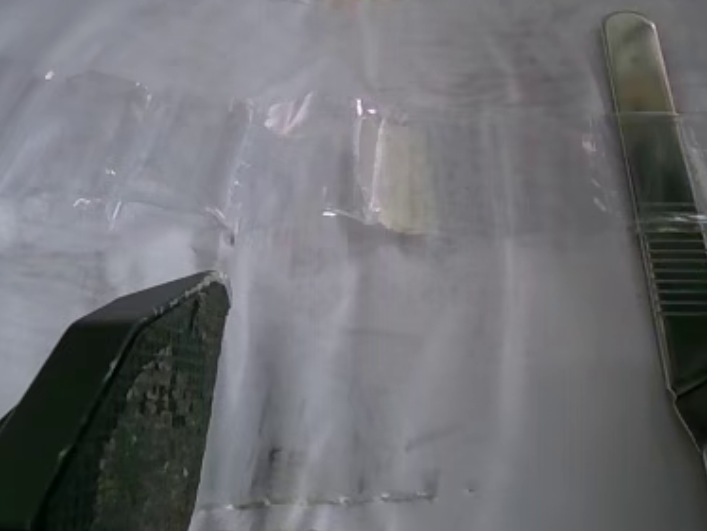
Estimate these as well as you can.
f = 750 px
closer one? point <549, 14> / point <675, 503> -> point <675, 503>
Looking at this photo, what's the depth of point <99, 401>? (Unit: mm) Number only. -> 67
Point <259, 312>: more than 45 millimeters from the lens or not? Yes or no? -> Yes.
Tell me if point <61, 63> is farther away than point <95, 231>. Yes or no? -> Yes.
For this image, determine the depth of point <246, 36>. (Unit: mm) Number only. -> 148
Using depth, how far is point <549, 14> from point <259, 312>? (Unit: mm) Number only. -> 86
